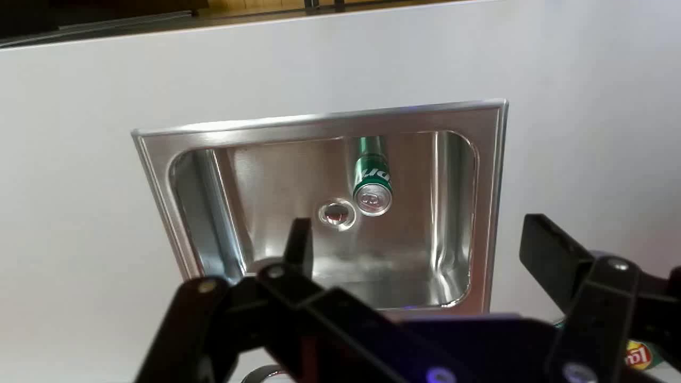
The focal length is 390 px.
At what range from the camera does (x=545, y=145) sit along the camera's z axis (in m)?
0.514

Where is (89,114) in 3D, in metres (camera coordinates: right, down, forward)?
(-0.326, -0.101, 0.502)

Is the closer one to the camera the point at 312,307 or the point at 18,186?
the point at 312,307

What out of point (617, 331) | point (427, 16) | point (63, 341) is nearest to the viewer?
point (617, 331)

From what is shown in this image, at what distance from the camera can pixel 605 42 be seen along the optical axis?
1.479 feet

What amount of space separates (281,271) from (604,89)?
0.517 m

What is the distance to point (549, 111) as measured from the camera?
493 millimetres

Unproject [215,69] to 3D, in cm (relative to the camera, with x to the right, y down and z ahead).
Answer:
(-15.4, -14.9, 47.1)

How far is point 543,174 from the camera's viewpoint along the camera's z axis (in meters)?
0.534

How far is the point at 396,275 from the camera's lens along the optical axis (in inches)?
27.93

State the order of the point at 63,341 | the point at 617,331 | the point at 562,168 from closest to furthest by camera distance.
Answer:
the point at 617,331 → the point at 562,168 → the point at 63,341

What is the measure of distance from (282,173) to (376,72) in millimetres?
254

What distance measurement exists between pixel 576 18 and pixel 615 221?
30.3cm

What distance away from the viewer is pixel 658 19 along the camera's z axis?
438 mm

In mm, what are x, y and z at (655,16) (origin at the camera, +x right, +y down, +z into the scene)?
(349, -197, 437)

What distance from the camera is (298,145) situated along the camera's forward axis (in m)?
0.622

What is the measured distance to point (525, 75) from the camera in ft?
1.535

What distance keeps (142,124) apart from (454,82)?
0.397 meters

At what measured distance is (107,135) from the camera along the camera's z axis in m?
0.513

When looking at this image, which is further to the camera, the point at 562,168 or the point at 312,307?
the point at 562,168

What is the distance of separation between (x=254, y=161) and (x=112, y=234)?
0.774ft

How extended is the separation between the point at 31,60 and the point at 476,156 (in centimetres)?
56.0
